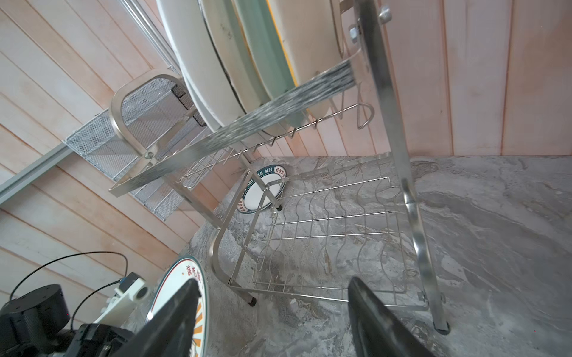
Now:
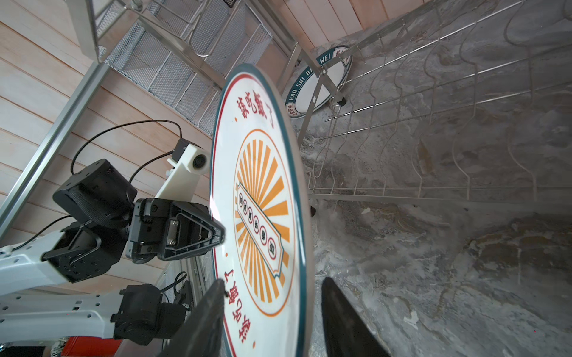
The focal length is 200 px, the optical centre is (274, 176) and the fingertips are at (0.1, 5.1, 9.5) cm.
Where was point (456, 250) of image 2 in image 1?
[343, 331]
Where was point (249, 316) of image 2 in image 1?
out of view
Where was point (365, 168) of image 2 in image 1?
[293, 265]
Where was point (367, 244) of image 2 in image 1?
[293, 330]
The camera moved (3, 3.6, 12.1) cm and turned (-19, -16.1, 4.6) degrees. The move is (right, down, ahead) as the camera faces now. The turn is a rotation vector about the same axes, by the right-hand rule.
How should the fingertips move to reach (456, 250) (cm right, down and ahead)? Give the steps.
In image 1: (343, 331)
Lens distortion: small
With the camera's turn undone = (343, 331) rotated by (19, 16.1, -4.6) degrees = (405, 250)
Parallax in x = 405 - 456 = -51 px
Pixels from centre = 405 - 274 = 131 px
Depth = (focal length × move right - pixels from centre × move ahead) / parallax = (200 × 3 - 131 × 12.1) / (-51) = (600 - 1585.1) / (-51) = -985.1 / (-51) = 19.3 cm
Right of the camera ≈ 17.7 cm
Down from the camera ≈ 6.7 cm
From the fingertips = (right, down, depth) - fingertips = (17.7, 6.7, 19.3) - (0.1, 5.1, 9.5) = (17.6, 1.6, 9.8) cm
If I closed now, would that point be between the fingertips? no
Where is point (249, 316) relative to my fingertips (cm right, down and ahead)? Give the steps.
In image 1: out of view, so can't triangulate
Depth ≈ 13.7 cm
Right of the camera ≈ -1.7 cm
Down from the camera ≈ 9.0 cm
From the fingertips = (right, down, depth) - fingertips = (-1.7, 9.0, 13.7) - (0.1, 5.1, 9.5) = (-1.8, 3.9, 4.2) cm
If I closed now, would that point be between the fingertips? no
